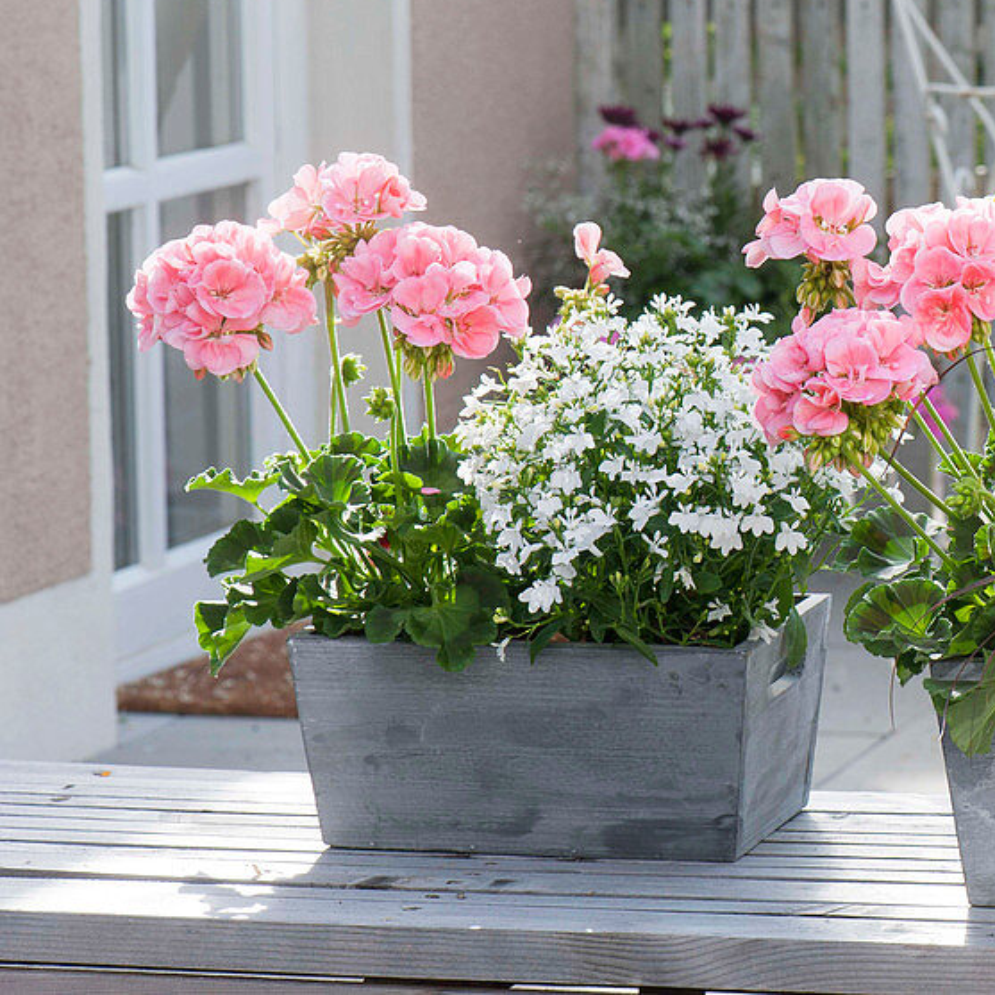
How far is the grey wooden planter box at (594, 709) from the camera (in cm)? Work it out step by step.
Edge pixels: (307, 764), (819, 723)
Physical size ≈ 32.4 cm
Size in the image = √((819 - 307)² + (764 - 723)²) = 514 px
Focal length ≈ 5710 px
Distance = focal length × physical size / size in the image = 5710 × 32.4 / 514 = 359.9 cm
